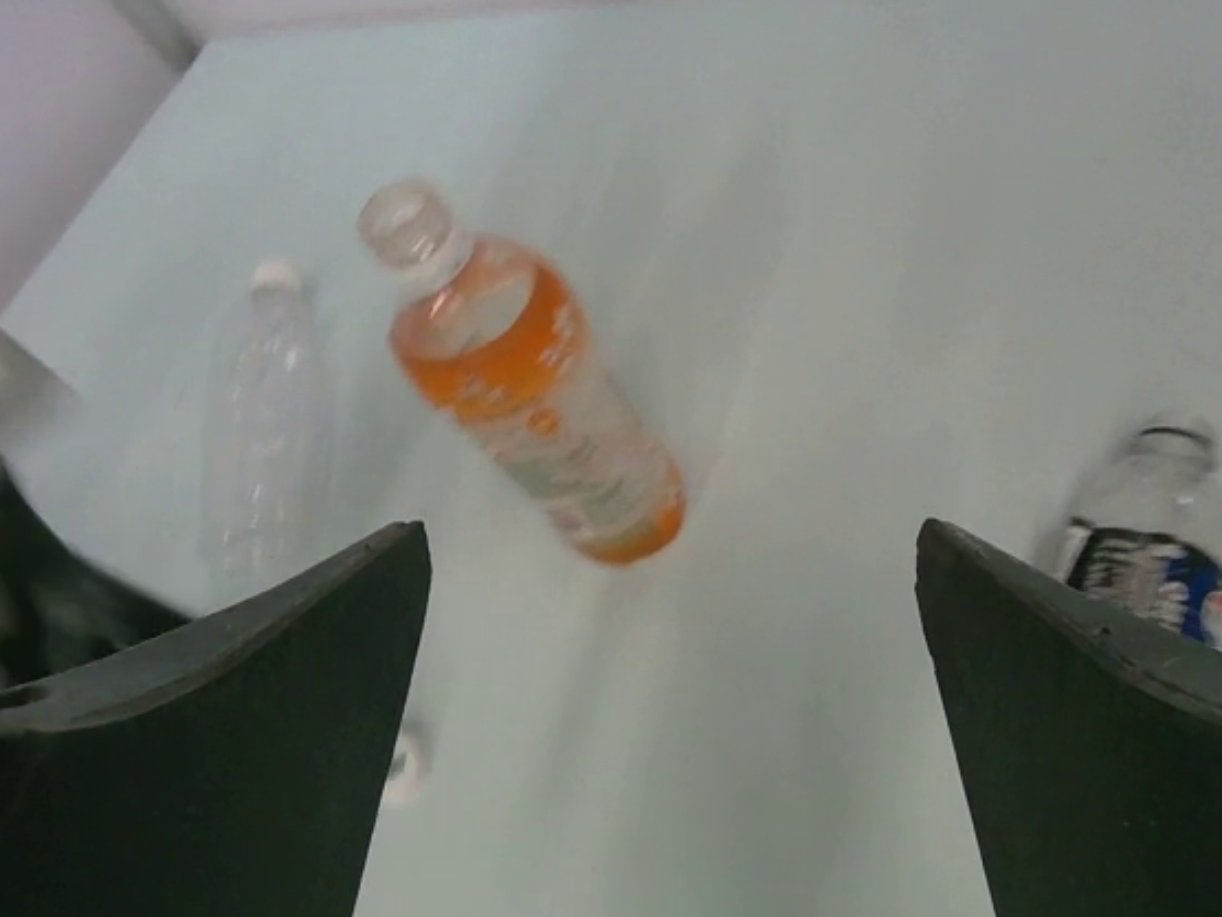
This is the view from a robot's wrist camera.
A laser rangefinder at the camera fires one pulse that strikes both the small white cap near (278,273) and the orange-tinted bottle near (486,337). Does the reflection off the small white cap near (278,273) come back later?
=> Yes.
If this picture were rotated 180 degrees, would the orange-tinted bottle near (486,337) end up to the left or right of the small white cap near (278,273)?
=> Left.
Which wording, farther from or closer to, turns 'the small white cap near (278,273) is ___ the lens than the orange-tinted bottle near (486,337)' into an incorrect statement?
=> Closer to.
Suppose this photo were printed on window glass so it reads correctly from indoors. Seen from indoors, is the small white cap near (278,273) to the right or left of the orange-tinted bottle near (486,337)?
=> Left.
